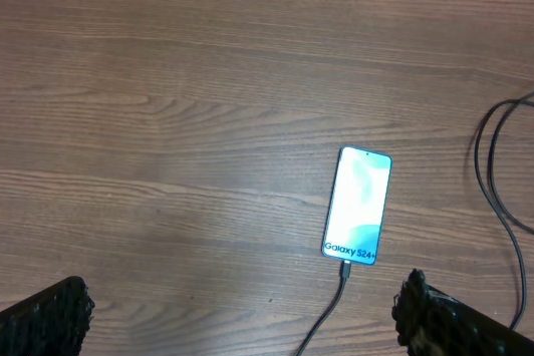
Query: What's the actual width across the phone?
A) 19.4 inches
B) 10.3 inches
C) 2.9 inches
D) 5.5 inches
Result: C)
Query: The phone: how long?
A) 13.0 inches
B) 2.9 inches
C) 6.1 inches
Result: C)
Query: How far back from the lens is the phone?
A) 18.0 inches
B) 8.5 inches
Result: A)
